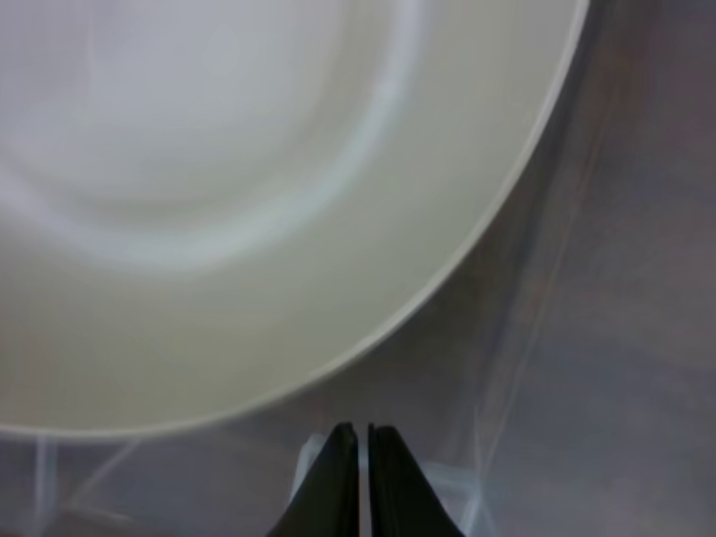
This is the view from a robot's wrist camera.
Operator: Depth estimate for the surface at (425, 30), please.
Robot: 5.4 in
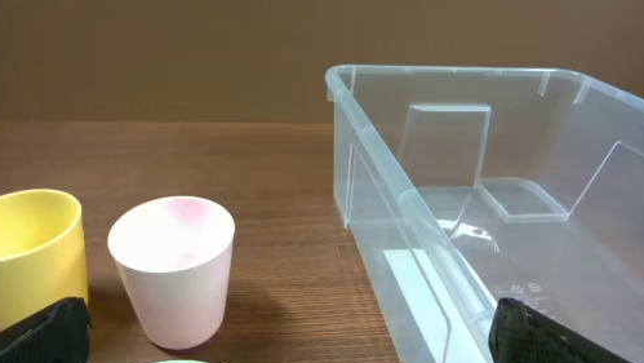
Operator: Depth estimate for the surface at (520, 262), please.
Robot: 15.3 in
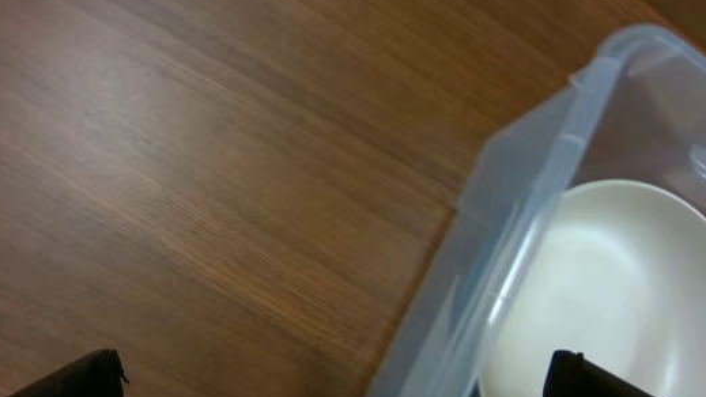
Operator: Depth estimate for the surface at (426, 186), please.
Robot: 13.0 in
